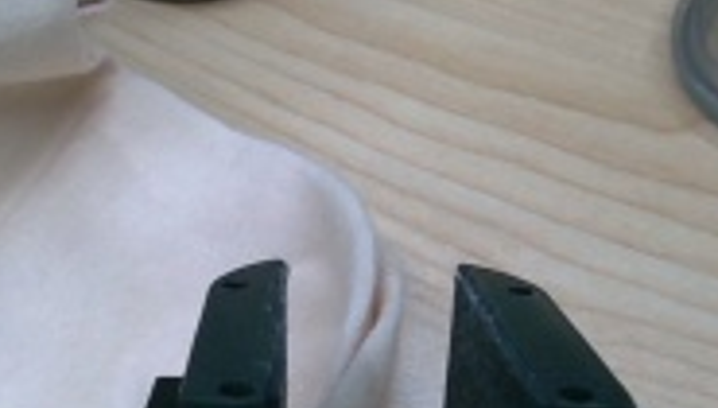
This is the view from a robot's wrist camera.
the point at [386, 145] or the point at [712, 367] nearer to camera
the point at [712, 367]
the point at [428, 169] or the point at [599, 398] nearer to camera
the point at [599, 398]
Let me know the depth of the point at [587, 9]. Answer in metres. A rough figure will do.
0.22 m
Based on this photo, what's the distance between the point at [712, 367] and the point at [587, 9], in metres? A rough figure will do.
0.10 m
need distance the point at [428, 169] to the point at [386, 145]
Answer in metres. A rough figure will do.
0.01 m
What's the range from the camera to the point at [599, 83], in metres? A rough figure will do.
0.20 m
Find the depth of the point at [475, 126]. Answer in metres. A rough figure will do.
0.19 m
